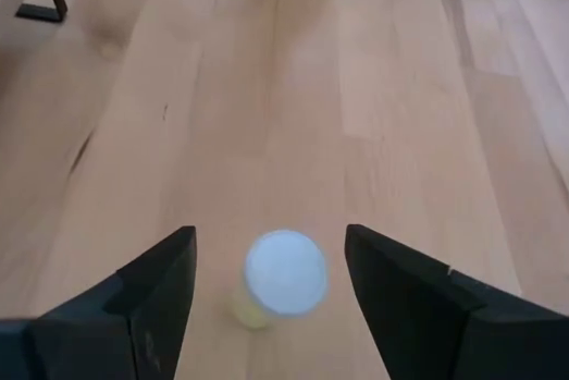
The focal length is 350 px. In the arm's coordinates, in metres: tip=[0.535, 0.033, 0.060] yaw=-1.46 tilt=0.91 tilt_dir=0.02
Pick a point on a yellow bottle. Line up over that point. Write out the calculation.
Yellow bottle: at (281, 277)
Spot straight below the gripper: (280, 242)
Error right in the image ≈ 0.000 m
Error up in the image ≈ -0.010 m
Image right, in the arm's axes = (cos(yaw), sin(yaw)) = (cos(-1.46), sin(-1.46)) = (0.111, -0.994)
Image up, in the arm's axes = (-sin(yaw), cos(yaw)) = (0.994, 0.111)
Move = error right · image right + error up · image up = 0.000 · (0.111, -0.994) + (-0.010) · (0.994, 0.111) = (-0.010, -0.001) m
Target = tip + move = (0.535, 0.033) + (-0.010, -0.001) = (0.525, 0.032) m
Distance to move = √((-0.010)² + (-0.001)²) = 0.010 m
Already lined up (within 0.02 m)? 0.010 < 0.02, so yes
